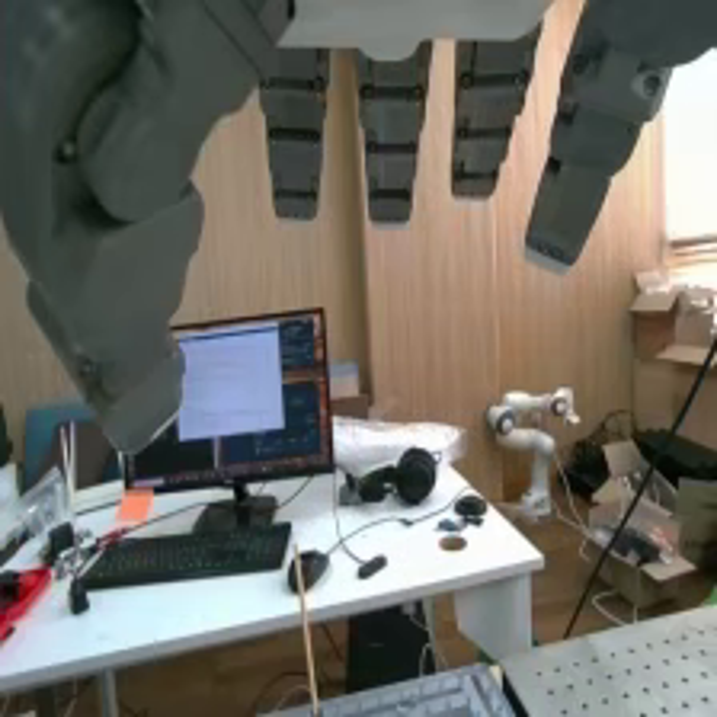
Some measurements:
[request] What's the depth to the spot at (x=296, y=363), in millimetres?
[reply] 1125 millimetres
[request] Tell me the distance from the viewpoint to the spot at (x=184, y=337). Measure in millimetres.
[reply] 1130 millimetres
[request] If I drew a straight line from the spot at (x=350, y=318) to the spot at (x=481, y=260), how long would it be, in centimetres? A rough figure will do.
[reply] 89 centimetres
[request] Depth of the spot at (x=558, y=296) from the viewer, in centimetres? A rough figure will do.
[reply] 306 centimetres
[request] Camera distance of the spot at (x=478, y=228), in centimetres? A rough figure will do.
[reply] 280 centimetres
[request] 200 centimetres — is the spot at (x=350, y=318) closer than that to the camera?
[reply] no
